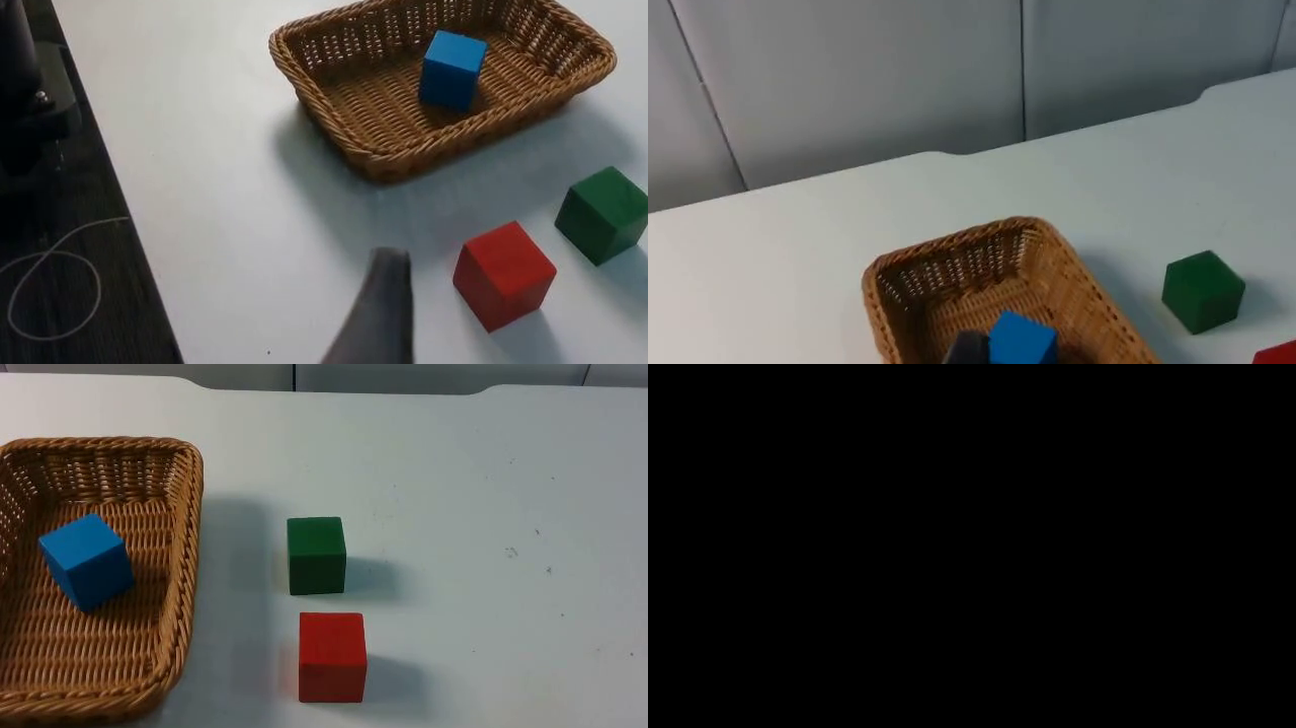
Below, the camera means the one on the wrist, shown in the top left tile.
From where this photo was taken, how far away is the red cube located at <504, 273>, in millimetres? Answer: 485 mm
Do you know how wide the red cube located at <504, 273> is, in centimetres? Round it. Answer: 7 cm
